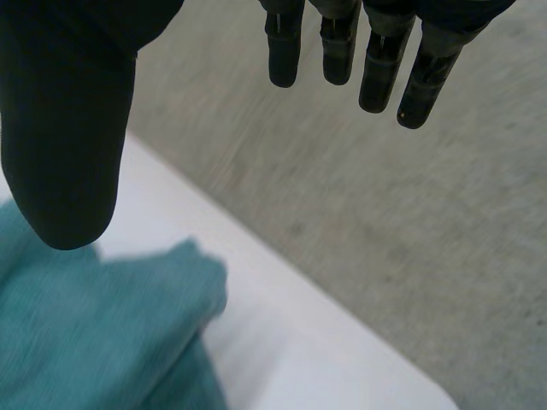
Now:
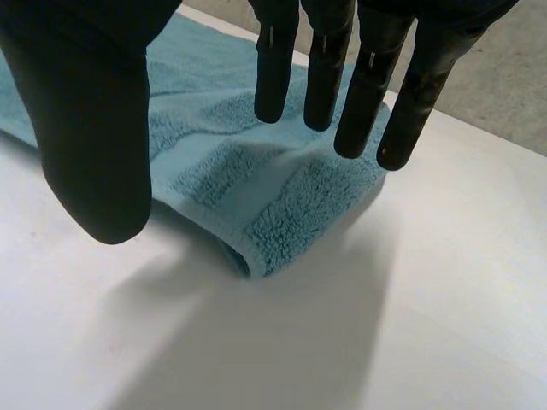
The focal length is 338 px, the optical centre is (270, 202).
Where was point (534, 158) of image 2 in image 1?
[429, 395]
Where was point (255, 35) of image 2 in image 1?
[215, 206]
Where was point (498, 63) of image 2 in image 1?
[410, 298]
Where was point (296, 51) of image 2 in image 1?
[247, 231]
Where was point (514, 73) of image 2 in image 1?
[422, 311]
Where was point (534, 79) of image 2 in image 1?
[436, 320]
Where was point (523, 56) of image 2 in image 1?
[429, 300]
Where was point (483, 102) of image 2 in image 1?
[396, 324]
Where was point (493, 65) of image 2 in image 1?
[406, 298]
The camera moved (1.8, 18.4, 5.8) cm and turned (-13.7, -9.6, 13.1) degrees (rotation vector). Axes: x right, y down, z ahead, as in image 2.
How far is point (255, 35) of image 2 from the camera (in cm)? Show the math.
In image 1: (215, 206)
Lens distortion: small
With the camera's turn undone = (215, 206) rotated by (13.7, 9.6, -13.1) degrees = (264, 131)
Parallax in y = 131 - 35 = 96 px
Pixels from centre = 131 - 202 = -71 px
Depth = (focal length * move down - pixels from centre * move ahead) / parallax = (338 * 18.4 - (-71) * 5.8) / 96 = (6219.2 - (-411.8)) / 96 = 6631 / 96 = 69.1 cm
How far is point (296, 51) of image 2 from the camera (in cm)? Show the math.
In image 1: (247, 231)
Lens distortion: small
With the camera's turn undone = (247, 231) rotated by (13.7, 9.6, -13.1) degrees = (302, 148)
Parallax in y = 148 - 51 = 97 px
Pixels from centre = 148 - 202 = -54 px
Depth = (focal length * move down - pixels from centre * move ahead) / parallax = (338 * 18.4 - (-54) * 5.8) / 97 = (6219.2 - (-313.2)) / 97 = 6532.4 / 97 = 67.3 cm
